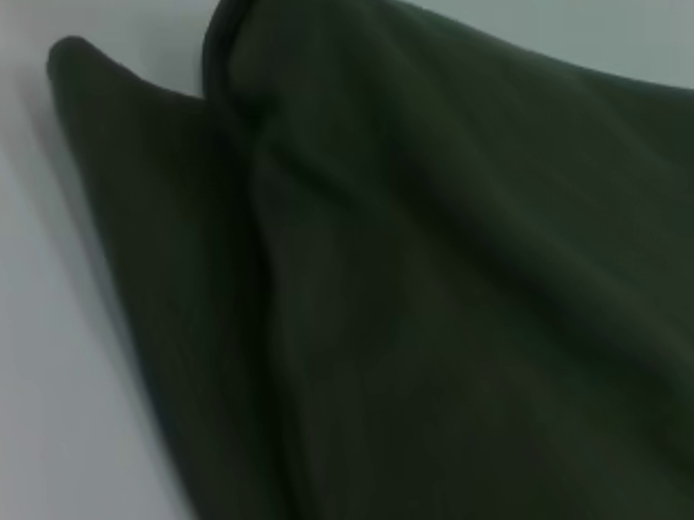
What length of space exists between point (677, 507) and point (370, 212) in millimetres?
92

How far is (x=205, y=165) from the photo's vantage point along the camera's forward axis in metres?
0.293

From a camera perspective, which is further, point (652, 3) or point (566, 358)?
point (652, 3)

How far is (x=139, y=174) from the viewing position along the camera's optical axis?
0.281 metres

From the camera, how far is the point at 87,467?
0.763ft

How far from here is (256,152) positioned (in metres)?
0.296

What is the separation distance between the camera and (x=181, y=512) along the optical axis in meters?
0.236

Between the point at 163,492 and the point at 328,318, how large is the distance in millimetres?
56

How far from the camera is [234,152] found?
299 mm

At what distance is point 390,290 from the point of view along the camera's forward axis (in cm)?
28.5

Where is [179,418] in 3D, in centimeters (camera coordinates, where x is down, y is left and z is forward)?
(2.9, 3.1, 24.8)

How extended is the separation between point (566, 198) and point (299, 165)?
91 mm

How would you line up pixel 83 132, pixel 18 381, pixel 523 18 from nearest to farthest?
pixel 18 381
pixel 83 132
pixel 523 18

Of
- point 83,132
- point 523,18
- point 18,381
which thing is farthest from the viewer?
point 523,18

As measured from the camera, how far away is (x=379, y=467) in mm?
258

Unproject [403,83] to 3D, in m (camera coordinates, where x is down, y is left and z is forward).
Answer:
(-0.040, -0.013, 0.304)

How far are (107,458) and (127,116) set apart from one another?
84 mm

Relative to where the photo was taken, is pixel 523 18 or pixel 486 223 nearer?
pixel 486 223

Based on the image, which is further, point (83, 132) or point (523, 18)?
point (523, 18)

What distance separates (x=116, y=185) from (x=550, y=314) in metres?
0.100

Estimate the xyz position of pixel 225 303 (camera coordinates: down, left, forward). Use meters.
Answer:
(0.009, 0.024, 0.272)

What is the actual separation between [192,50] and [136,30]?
0.55 inches

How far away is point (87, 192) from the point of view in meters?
0.276
